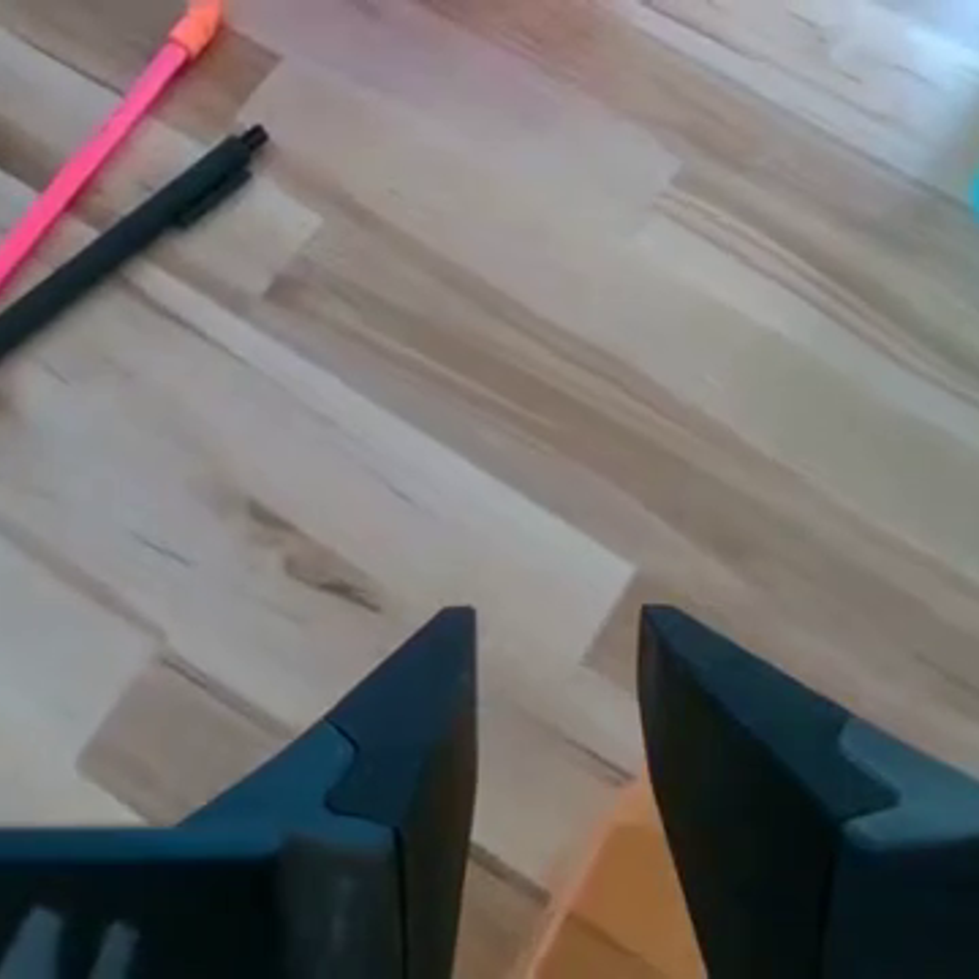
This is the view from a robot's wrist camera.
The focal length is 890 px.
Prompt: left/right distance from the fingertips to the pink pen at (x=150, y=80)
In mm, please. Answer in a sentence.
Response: The left-right offset of the pink pen at (x=150, y=80) with respect to the end effector is 125 millimeters left.

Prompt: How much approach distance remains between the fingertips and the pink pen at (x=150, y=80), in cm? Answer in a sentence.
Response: The axial distance from the jaws to the pink pen at (x=150, y=80) is 23.3 centimeters.

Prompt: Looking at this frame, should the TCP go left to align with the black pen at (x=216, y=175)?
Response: Yes.

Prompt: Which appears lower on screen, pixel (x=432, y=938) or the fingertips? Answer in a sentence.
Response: Pixel (x=432, y=938) is lower in the picture.

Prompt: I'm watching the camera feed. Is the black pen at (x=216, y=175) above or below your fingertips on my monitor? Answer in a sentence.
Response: The black pen at (x=216, y=175) appears above the fingertips in the image.

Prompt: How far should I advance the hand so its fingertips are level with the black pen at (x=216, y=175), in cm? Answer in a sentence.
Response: The gripper's remaining advance to be level with the black pen at (x=216, y=175) is 21.2 centimeters.

